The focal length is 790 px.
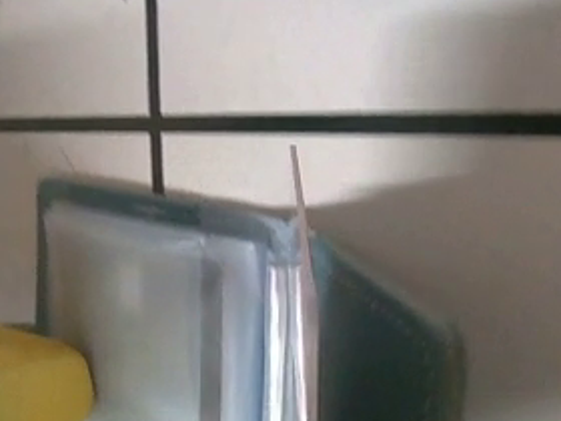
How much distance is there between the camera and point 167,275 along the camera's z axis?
0.563 ft

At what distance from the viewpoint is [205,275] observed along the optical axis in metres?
0.165

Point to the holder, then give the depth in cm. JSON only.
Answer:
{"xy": [387, 399], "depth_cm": 14.5}

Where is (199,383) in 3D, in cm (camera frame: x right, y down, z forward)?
(-1.7, 3.7, 16.7)

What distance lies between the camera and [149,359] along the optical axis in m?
0.177

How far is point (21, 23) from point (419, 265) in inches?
5.09

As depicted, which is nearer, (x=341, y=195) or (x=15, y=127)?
(x=341, y=195)

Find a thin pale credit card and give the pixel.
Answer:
[311, 363]

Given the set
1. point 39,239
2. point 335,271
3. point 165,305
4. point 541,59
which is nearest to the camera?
point 541,59

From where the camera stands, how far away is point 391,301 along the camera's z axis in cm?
14.5

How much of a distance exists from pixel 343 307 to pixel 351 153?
0.029m

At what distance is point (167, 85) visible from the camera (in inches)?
7.09

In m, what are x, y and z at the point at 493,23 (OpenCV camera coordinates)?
(0.034, -0.030, 0.131)

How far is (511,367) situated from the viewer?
133 mm

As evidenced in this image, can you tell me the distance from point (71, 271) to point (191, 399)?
48mm

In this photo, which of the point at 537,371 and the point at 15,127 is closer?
the point at 537,371

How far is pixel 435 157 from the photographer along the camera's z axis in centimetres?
13.9

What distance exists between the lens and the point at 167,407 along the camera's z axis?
17.4 centimetres

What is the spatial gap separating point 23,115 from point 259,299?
0.314 ft
